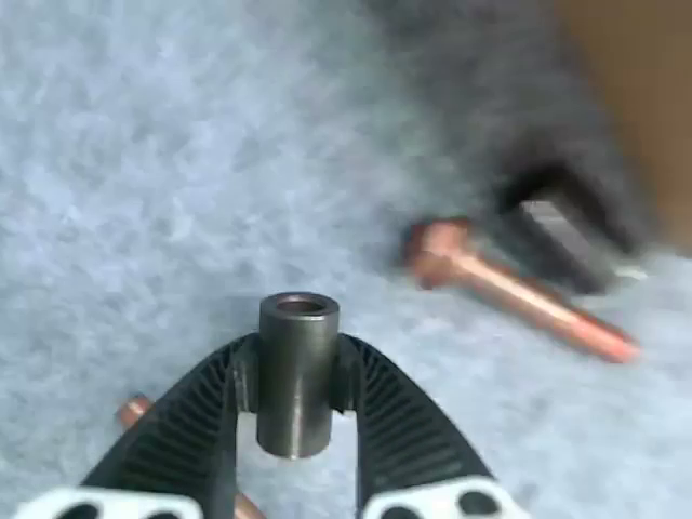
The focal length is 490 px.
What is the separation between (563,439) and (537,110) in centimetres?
9.4

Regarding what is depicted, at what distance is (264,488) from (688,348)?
0.426 feet

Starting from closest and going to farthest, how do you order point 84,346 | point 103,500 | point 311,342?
point 103,500 → point 311,342 → point 84,346

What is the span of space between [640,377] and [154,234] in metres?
0.142

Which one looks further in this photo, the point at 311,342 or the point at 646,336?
the point at 646,336

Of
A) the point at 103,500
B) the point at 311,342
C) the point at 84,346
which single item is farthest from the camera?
the point at 84,346

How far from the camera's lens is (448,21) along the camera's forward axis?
0.126 meters

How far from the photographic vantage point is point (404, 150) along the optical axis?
5.11 inches

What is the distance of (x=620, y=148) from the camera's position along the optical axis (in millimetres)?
137

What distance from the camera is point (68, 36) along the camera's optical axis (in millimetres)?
116

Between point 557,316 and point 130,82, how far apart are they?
0.413 ft

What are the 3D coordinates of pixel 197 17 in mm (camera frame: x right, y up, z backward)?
(-34, 56, -119)

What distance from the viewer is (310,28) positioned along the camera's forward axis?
123mm

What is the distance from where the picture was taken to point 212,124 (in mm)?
124

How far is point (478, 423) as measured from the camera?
14.1 cm

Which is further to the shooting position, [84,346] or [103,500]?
[84,346]

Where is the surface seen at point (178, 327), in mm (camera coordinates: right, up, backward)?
(-43, -21, -131)

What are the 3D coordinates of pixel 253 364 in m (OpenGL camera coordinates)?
(-0.020, -0.027, -0.114)

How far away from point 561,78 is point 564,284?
5.6 centimetres

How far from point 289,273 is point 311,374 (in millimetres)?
31

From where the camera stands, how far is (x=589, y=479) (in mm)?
148

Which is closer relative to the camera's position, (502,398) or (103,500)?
(103,500)

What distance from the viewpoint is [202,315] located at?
131 millimetres
